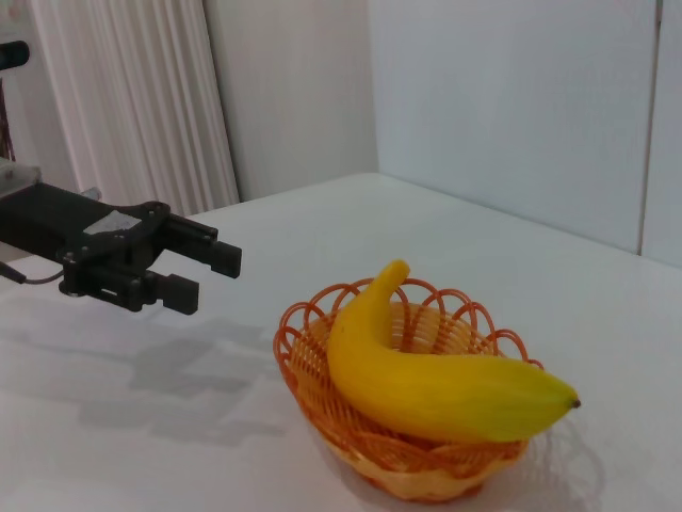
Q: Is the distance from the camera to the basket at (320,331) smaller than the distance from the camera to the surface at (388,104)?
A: Yes.
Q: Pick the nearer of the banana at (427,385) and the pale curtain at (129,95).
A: banana
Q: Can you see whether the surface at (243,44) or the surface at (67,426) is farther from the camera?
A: surface at (243,44)
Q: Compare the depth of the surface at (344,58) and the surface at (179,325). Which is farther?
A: surface at (344,58)
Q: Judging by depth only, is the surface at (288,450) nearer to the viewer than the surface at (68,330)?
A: Yes.
